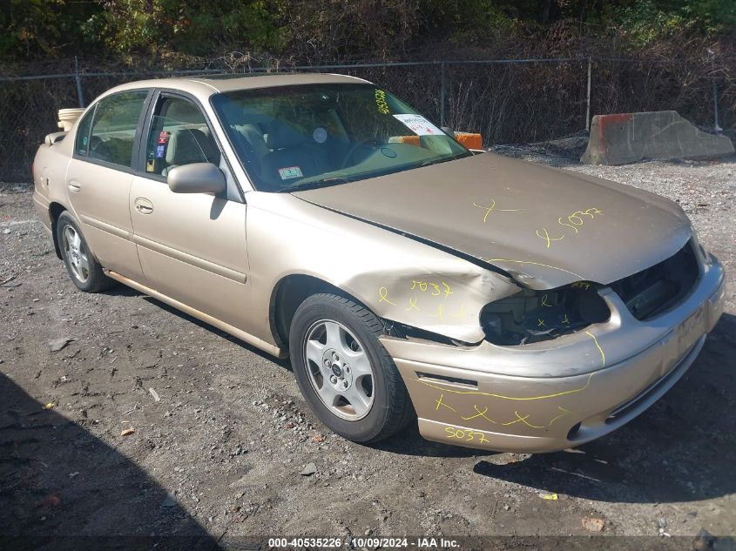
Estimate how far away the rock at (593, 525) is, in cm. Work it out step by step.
Edges: (582, 523), (605, 525)
Real size ≈ 9.6 cm
Size in pixels = √((605 − 582)² + (525 − 523)²) = 23 px
Focal length ≈ 700 px
Distance = focal length × real size ÷ size in pixels = 700 × 9.6 ÷ 23 = 292.2 cm
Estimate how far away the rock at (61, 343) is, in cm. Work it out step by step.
Edges: (49, 347), (73, 341)
Real size ≈ 18.2 cm
Size in pixels = √((73 − 49)² + (347 − 341)²) = 25 px
Distance = focal length × real size ÷ size in pixels = 700 × 18.2 ÷ 25 = 509.6 cm
